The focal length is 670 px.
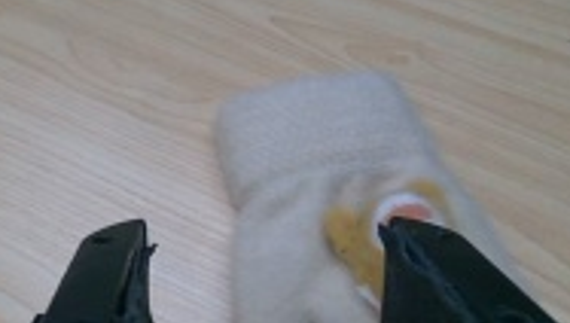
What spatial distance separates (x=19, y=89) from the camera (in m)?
0.28

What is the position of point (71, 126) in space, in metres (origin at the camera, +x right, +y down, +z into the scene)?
(-0.087, -0.014, 0.263)

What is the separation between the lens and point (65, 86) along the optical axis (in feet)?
0.91

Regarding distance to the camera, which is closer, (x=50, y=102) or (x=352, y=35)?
(x=50, y=102)

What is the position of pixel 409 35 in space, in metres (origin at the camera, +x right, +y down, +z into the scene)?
(0.055, -0.056, 0.311)

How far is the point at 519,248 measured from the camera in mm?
235

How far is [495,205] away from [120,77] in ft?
0.52

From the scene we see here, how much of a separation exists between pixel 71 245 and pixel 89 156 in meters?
0.04

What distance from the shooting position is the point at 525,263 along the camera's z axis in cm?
23.1

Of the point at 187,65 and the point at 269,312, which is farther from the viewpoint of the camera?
the point at 187,65

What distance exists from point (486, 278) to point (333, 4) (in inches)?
10.10

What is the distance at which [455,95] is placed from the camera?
0.28 meters

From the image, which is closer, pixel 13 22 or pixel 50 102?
pixel 50 102

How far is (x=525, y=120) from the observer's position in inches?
10.91

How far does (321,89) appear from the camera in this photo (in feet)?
0.89

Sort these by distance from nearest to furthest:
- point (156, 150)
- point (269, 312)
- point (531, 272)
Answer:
point (269, 312)
point (531, 272)
point (156, 150)

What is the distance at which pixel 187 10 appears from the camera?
1.042 ft

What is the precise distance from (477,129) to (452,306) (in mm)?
204

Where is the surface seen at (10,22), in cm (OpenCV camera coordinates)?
(-13.0, -6.6, 30.7)

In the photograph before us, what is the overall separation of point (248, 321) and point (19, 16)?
198mm

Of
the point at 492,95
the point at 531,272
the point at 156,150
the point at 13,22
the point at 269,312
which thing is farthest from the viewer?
the point at 13,22

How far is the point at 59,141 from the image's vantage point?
0.842ft

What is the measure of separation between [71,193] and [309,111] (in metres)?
0.10
